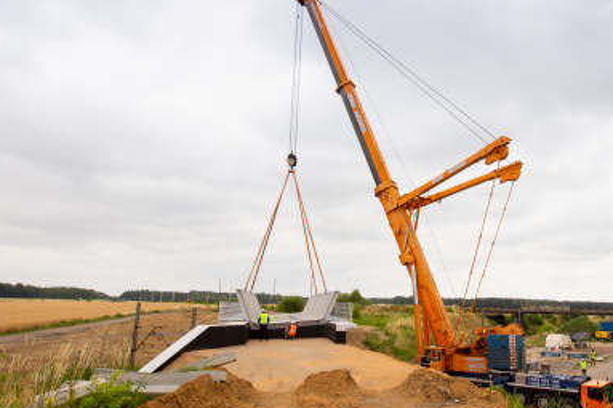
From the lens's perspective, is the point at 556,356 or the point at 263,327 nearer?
the point at 263,327

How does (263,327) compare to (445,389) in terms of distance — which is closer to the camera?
(445,389)

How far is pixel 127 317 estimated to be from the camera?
2703 inches

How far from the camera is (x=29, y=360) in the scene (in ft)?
64.5

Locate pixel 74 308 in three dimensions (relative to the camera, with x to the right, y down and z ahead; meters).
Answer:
(-33.16, 15.46, 83.03)

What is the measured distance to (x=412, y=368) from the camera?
54.3ft

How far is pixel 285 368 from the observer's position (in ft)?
52.4

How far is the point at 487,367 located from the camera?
2007cm

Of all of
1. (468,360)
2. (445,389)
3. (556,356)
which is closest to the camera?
(445,389)

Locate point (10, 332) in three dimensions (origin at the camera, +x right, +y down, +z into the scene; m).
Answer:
(-22.95, 10.26, 45.75)

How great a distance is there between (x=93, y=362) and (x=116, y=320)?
4763cm

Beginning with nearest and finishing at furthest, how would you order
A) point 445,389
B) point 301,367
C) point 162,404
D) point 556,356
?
point 162,404 < point 445,389 < point 301,367 < point 556,356

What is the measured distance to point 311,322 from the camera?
23.9m

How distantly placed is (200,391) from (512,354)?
50.3ft

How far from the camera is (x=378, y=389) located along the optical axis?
44.5 feet

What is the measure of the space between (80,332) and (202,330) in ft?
95.0

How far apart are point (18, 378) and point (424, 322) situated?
14089mm

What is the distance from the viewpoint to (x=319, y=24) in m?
24.8

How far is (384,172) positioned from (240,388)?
1225 centimetres

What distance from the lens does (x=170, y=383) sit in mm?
12121

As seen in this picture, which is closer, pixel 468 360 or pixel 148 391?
pixel 148 391

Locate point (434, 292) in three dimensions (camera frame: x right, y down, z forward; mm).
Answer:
(5255, 3553, 19929)

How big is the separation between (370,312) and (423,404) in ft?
160
